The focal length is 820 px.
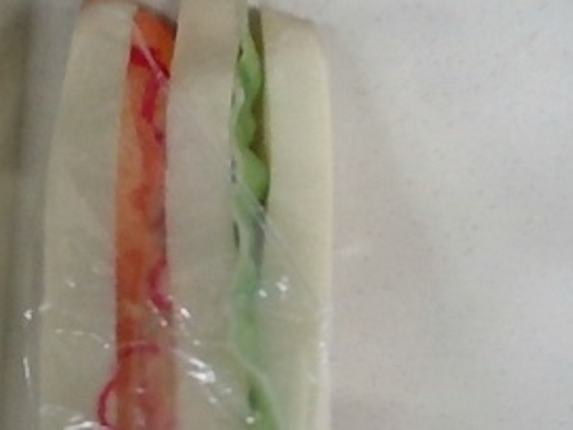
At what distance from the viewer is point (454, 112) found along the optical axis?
175mm

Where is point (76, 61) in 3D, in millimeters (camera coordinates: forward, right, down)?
(146, -37, -27)

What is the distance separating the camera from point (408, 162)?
178 millimetres

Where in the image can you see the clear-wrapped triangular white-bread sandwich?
(173, 380)

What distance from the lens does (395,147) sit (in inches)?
6.98

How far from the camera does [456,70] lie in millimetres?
173

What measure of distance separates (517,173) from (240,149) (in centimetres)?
7.0

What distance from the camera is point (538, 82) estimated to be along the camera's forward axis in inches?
6.82

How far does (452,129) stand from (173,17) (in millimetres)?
62

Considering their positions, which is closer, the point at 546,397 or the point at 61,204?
the point at 61,204

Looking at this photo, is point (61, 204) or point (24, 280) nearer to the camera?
point (61, 204)

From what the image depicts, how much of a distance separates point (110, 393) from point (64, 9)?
0.289 ft

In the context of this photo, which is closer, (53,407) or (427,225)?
(53,407)

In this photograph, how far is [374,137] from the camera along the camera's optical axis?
0.580 feet

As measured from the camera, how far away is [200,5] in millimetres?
163

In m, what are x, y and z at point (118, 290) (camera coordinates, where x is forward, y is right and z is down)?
(0.122, -0.026, 0.012)

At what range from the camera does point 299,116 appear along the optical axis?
147mm
